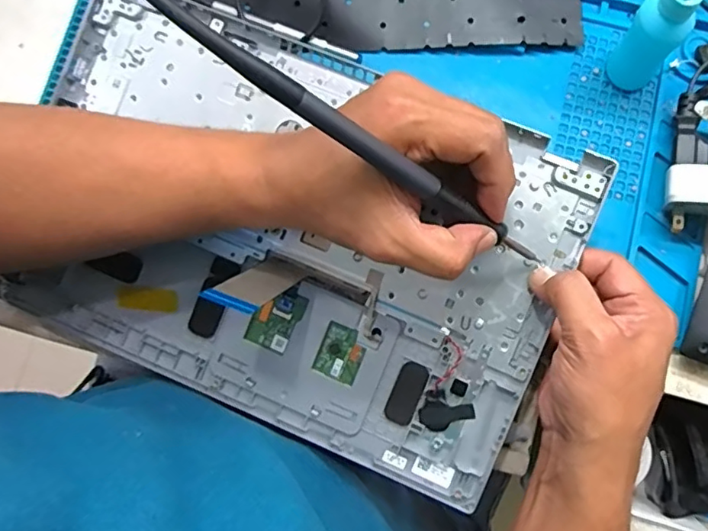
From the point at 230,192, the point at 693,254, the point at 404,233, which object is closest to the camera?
the point at 404,233

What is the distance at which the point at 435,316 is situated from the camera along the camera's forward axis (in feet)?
1.15

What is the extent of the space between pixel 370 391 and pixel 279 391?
0.199ft

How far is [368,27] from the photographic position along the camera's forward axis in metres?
0.40

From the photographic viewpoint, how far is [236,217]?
12.45 inches

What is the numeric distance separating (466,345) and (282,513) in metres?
0.14

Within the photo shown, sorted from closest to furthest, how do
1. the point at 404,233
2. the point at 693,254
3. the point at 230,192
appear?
the point at 404,233 < the point at 230,192 < the point at 693,254

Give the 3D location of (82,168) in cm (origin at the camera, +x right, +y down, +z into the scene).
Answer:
(-13.6, -5.0, 31.1)

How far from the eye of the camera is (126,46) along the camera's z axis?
0.41 meters

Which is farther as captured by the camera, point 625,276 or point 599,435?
point 625,276

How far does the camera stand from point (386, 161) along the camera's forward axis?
0.842ft

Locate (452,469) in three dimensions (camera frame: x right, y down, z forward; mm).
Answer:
(64, 130, 351)

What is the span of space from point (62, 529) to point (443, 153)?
0.779 ft

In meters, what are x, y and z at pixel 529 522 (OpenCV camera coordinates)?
(0.103, 0.151, 0.316)

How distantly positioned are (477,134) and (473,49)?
171 mm

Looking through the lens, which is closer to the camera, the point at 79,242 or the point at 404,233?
the point at 404,233

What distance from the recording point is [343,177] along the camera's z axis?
27.6 cm

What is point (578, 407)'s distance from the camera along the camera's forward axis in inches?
11.04

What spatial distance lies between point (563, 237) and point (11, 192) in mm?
298

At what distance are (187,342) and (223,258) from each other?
0.205 ft

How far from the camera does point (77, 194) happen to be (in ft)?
1.01

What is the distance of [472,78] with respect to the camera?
1.302 feet
